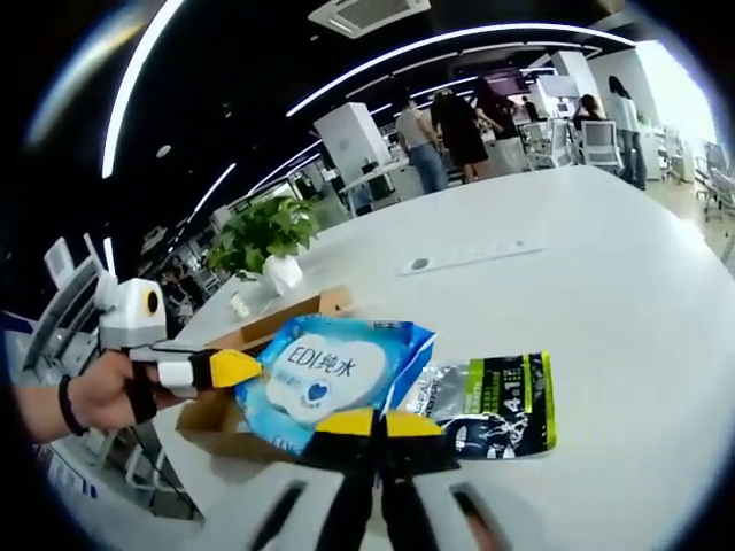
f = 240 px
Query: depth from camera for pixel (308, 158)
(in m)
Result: Depth: 5.482m.
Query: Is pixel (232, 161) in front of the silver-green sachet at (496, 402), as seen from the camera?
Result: no
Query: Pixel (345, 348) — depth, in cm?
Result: The camera is 16.2cm from pixel (345, 348).
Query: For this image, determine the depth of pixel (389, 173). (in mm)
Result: Roughly 3060mm from the viewpoint.
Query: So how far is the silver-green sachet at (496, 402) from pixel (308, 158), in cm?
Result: 675.2cm or so.
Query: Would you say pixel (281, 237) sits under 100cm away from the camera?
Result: yes
